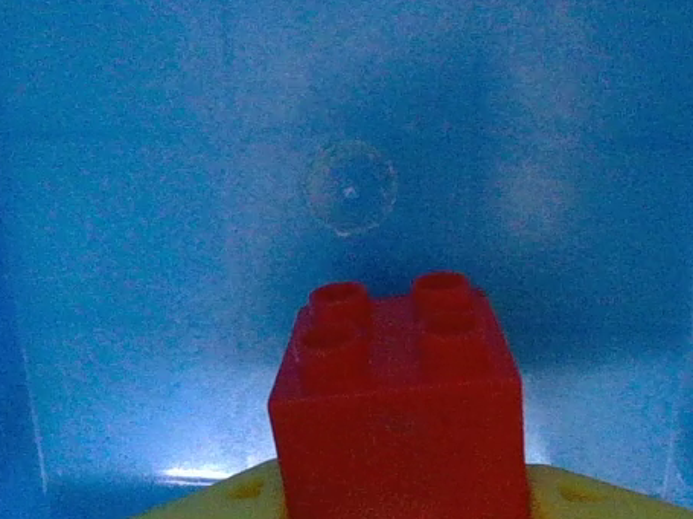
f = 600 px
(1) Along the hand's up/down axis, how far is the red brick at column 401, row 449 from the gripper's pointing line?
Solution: Up 1.7 cm
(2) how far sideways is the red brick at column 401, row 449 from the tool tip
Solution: Left 0.2 cm
